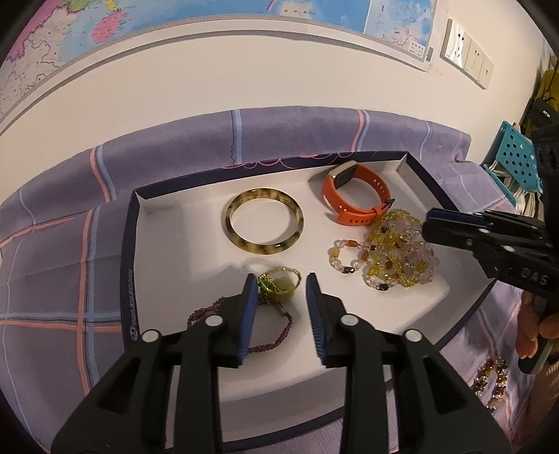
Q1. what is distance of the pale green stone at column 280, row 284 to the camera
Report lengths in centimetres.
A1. Looks like 13.9cm.

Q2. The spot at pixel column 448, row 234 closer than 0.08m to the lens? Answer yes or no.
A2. no

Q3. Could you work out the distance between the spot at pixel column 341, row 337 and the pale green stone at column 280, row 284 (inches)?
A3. About 2.9in, straight-line.

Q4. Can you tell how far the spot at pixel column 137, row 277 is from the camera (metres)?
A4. Roughly 0.119m.

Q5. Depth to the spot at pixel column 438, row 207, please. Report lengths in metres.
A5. It's about 0.196m away.

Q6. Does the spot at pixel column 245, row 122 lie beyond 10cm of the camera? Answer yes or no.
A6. yes

